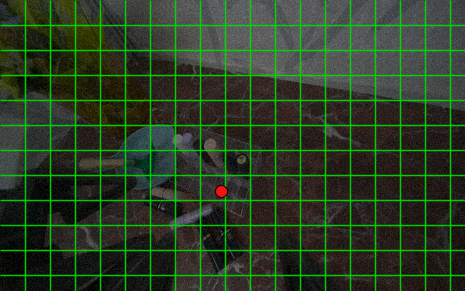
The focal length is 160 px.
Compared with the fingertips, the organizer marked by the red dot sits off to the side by 1.2 cm to the left.
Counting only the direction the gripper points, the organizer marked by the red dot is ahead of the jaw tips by 17.6 cm.
